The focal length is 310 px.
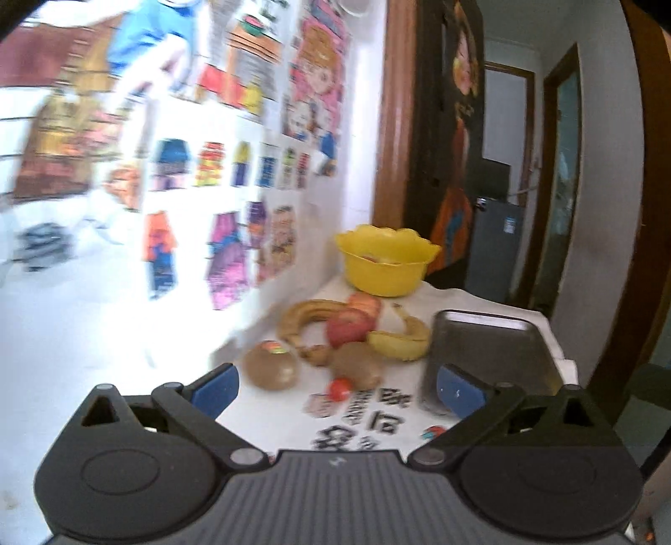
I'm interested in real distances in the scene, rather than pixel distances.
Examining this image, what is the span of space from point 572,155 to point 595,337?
63.13 inches

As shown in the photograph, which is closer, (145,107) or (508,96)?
(145,107)

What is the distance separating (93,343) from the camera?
0.617ft

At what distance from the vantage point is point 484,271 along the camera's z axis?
1933mm

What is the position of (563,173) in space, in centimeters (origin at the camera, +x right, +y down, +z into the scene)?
(176.4, -92.3, 183.7)

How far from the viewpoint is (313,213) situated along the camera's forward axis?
566mm

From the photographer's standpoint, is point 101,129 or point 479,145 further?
point 479,145

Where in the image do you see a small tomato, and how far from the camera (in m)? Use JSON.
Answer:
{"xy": [340, 389], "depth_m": 0.329}

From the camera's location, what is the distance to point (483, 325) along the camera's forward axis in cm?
53.1

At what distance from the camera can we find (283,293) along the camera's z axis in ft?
1.640

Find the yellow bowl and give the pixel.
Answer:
(388, 264)

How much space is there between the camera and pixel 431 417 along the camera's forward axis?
1.029 ft

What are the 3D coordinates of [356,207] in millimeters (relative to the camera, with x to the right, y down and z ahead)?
(45, -203, 741)

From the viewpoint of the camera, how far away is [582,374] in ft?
3.448

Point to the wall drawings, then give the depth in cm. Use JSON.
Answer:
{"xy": [235, 176], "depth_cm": 32.1}

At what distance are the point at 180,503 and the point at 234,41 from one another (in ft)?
1.270

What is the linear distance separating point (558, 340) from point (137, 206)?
6.129 feet

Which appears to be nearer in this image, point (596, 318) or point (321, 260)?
point (321, 260)

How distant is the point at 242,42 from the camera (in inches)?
10.21

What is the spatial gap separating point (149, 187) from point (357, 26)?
0.674 m

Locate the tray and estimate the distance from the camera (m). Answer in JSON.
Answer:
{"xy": [491, 348], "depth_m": 0.454}

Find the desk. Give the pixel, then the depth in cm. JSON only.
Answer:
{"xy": [445, 296], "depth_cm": 66.6}
